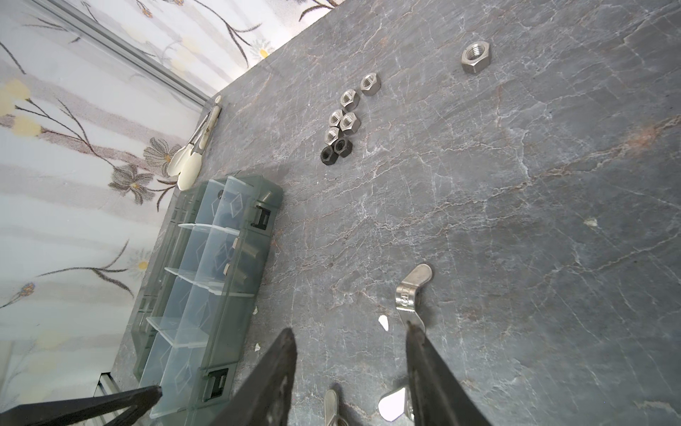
(1) From the camera's view, which way, right or left, would the silver nut near (476, 56) need to slide to meet the gripper?
Solution: Left
(2) Would 'it's to the right of the silver nut near (476, 56)' be a correct hint for locating the black hex nut near (327, 156) in this photo?
Solution: No
(3) In a 1x2 grid whose cells are indexed by decreasing x, which cell contains the dark grey plastic organiser tray near (206, 300), column 0 or column 1?
Solution: Column 1
